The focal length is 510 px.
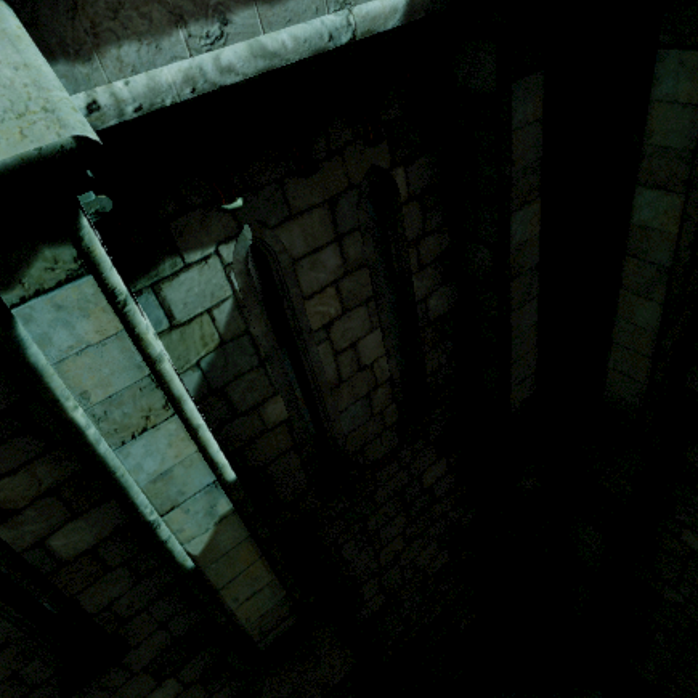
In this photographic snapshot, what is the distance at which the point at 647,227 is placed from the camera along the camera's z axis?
389 cm

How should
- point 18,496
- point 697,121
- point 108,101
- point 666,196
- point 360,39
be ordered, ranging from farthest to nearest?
point 666,196
point 697,121
point 18,496
point 360,39
point 108,101

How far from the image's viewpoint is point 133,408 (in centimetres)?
268

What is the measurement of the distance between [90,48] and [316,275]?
1854mm

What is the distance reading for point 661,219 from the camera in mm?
3766

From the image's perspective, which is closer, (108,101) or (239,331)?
(108,101)

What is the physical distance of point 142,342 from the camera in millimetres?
2504

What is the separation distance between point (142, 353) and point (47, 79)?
1248 mm

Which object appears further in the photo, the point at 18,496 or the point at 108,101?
the point at 18,496

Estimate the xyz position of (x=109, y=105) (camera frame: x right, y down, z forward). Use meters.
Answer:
(-1.04, -1.06, 2.19)

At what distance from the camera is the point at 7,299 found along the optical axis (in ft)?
6.94

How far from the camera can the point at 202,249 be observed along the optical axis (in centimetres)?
300

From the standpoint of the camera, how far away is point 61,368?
2370mm

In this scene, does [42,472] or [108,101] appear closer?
[108,101]

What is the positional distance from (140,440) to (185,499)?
573mm

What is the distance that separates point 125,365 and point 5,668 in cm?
252

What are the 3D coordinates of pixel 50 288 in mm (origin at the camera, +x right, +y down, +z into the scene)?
(-1271, -264, 2192)

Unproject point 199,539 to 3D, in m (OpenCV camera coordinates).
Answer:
(-0.97, 1.22, 3.37)

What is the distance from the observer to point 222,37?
237 cm

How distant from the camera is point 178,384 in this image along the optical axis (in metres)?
2.75

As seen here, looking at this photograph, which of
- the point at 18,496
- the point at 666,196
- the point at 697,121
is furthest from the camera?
the point at 666,196

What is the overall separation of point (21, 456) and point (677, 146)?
455 cm

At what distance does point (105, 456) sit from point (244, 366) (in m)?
1.13
